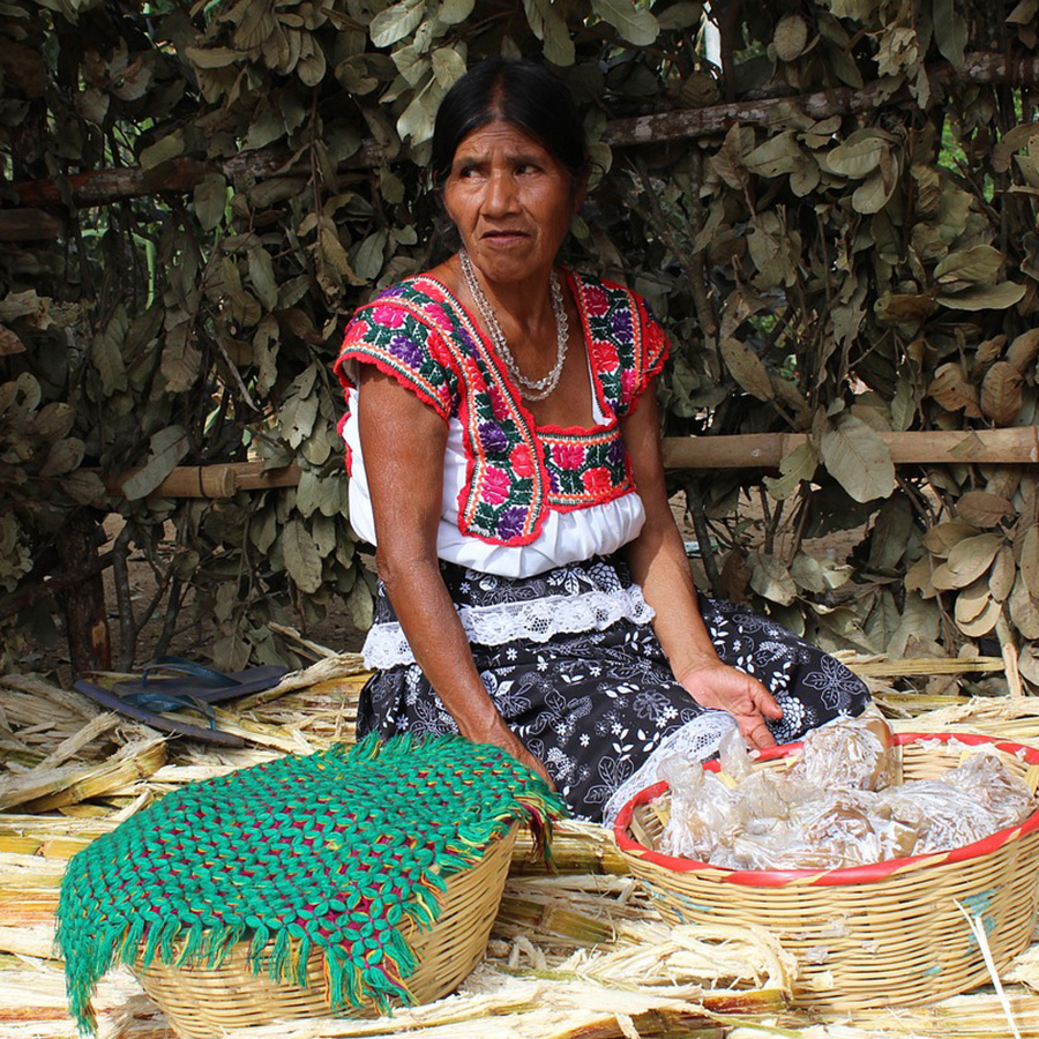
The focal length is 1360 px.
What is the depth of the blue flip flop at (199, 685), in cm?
289.8
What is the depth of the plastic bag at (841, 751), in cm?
179.1
